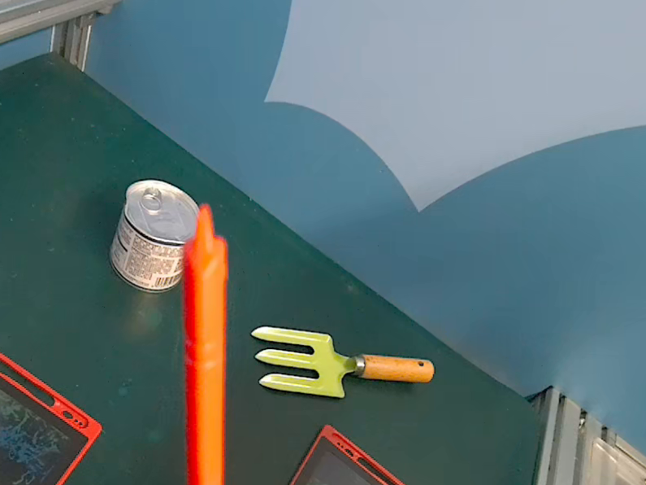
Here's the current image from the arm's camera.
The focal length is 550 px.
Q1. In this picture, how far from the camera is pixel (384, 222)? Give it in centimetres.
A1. 67.5

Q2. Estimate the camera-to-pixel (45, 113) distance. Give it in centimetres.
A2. 58.3

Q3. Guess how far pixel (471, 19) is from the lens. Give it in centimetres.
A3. 58.7

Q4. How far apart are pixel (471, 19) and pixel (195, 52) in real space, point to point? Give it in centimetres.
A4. 28.4

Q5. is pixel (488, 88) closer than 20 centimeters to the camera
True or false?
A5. false

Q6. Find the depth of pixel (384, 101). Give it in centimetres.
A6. 63.0

